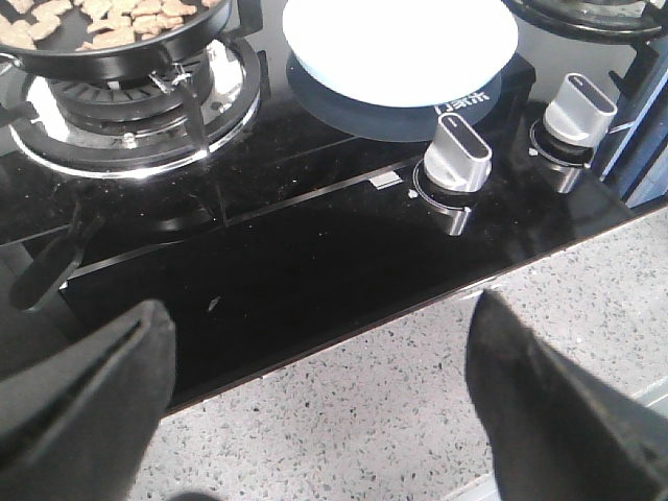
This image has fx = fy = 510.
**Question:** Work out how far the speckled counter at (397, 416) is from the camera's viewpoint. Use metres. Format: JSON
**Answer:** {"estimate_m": 0.246}

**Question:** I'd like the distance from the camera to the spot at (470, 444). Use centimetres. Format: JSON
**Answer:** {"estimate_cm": 23.9}

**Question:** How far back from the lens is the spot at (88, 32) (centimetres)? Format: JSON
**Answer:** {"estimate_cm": 31.9}

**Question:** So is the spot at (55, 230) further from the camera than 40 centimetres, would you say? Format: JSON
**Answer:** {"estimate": false}

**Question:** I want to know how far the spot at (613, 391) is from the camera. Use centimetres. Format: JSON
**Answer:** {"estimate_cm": 7.5}

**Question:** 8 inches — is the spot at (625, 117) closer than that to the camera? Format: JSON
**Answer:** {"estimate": false}

